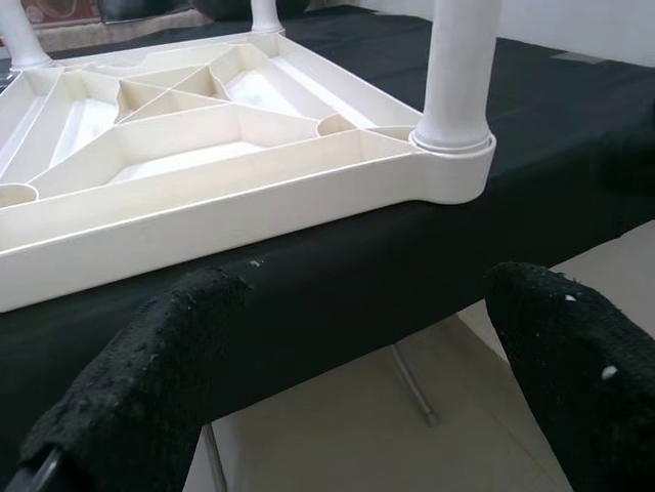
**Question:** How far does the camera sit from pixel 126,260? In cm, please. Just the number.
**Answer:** 21.8

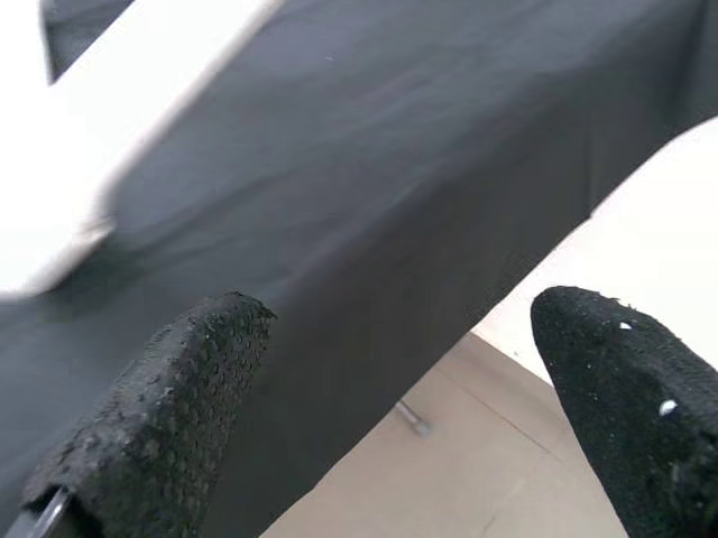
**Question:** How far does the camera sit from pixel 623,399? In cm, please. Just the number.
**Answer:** 7.0

